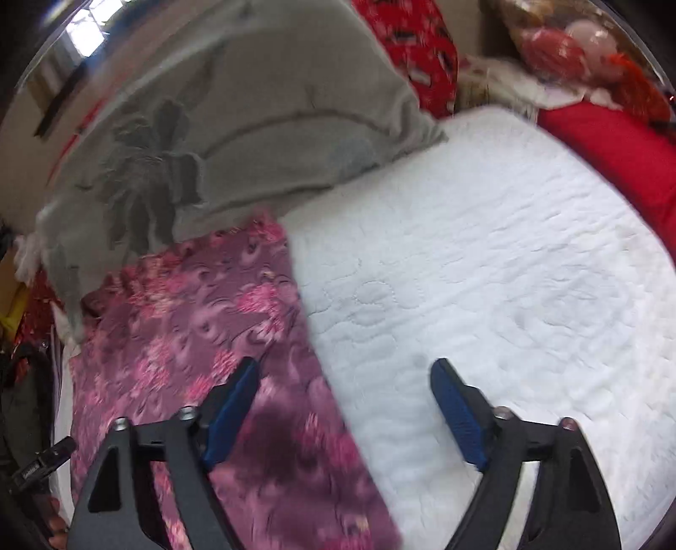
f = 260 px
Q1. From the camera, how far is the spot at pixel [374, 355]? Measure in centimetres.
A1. 14.9cm.

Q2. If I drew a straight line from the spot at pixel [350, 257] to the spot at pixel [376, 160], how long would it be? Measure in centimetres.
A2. 11.6cm.

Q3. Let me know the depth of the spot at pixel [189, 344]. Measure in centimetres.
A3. 18.4cm.

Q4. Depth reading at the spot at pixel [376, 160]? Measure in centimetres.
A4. 23.7cm.

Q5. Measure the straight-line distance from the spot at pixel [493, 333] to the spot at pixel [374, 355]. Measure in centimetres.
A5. 7.3cm.

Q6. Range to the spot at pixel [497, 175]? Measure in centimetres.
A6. 19.2cm.

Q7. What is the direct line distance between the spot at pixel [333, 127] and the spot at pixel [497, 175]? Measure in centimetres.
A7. 15.7cm.

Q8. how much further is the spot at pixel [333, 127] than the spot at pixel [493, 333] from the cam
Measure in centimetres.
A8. 7.3cm.

